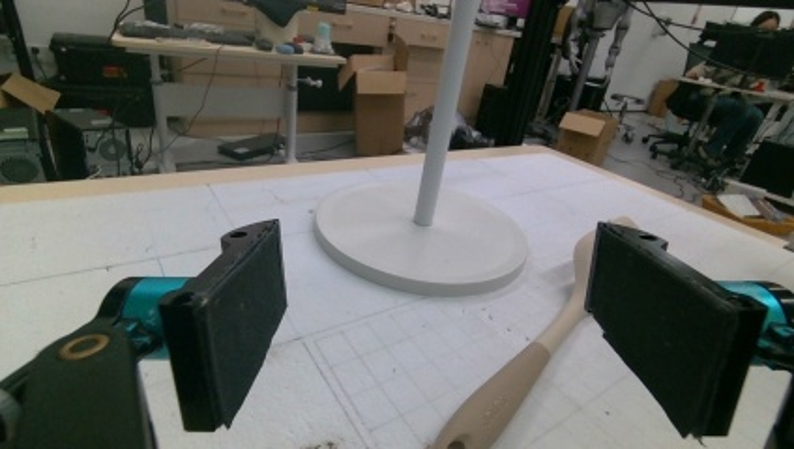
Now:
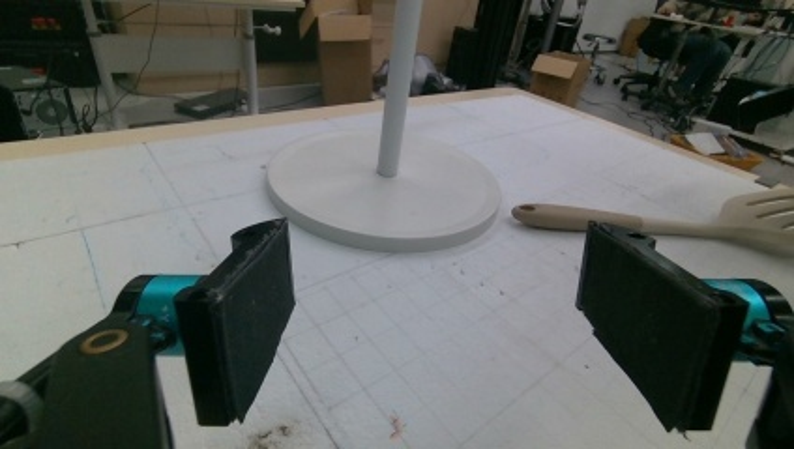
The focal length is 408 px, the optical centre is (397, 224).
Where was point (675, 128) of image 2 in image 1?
[706, 188]
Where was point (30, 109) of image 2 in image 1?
[95, 147]
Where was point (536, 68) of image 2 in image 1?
[564, 125]
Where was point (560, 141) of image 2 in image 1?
[586, 199]
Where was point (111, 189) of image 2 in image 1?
[181, 225]
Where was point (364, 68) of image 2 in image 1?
[397, 120]
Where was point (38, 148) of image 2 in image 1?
[121, 186]
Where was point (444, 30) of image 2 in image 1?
[475, 87]
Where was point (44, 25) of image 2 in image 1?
[115, 73]
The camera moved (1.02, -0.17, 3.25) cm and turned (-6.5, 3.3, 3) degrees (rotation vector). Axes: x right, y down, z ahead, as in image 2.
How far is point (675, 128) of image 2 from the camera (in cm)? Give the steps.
Match in image 1: (706, 188)
Lens distortion: small
Corrected for the turn = (706, 188) rotated by (6.5, -3.3, -3) degrees = (672, 128)
Disparity in x = 672 - 675 = -3 px, too small to triangulate
Depth by eye ~ 307.0 cm
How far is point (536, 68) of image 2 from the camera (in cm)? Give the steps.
Match in image 1: (564, 125)
Lens distortion: small
Corrected for the turn = (564, 125) rotated by (6.5, -3.3, -3) degrees = (536, 69)
Disparity in y = 69 - 68 = 1 px, too small to triangulate
Depth by eye ~ 288.6 cm
